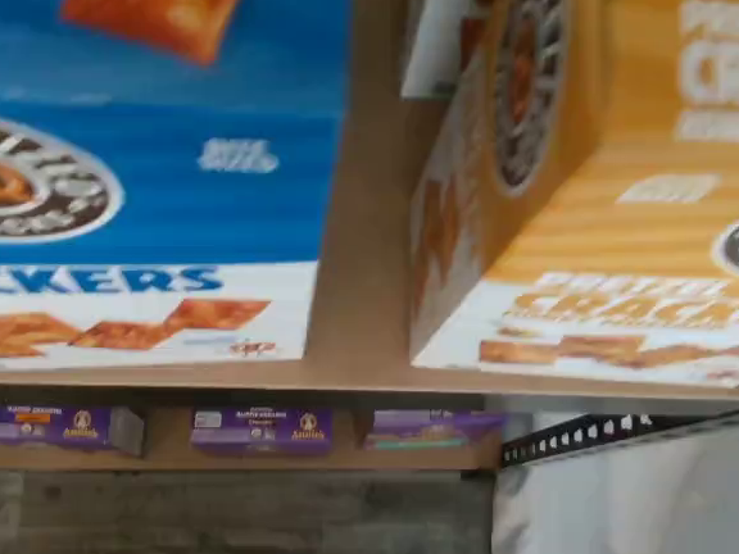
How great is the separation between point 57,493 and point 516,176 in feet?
3.14

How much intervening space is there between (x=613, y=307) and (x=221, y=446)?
628 mm

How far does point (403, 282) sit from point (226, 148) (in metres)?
0.21

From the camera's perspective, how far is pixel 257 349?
0.984 feet

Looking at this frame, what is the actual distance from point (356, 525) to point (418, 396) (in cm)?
70.2

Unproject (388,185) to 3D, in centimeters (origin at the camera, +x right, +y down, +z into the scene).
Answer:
(0.9, -4.2, 35.3)

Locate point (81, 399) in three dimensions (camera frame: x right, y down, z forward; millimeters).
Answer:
(-131, 56, 353)

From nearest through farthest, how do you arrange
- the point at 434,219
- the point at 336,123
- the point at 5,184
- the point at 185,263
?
the point at 336,123 → the point at 5,184 → the point at 185,263 → the point at 434,219

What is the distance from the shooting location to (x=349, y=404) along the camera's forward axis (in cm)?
35.8

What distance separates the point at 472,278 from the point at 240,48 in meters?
0.11

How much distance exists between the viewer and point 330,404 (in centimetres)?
36.0

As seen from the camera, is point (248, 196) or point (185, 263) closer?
point (248, 196)

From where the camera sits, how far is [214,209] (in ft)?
0.54

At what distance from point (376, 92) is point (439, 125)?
0.03 metres

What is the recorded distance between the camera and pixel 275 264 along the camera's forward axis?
201mm

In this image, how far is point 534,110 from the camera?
0.16 metres

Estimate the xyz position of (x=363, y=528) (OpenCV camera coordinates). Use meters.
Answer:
(-0.007, 0.325, 1.001)

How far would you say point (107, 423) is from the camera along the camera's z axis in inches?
29.43

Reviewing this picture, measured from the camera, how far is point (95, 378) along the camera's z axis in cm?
32.1

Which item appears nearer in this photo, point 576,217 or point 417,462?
point 576,217

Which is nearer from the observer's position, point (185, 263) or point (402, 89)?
point (185, 263)

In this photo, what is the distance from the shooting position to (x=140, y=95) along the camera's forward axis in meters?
0.12

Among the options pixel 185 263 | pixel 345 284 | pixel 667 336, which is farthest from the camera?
pixel 345 284
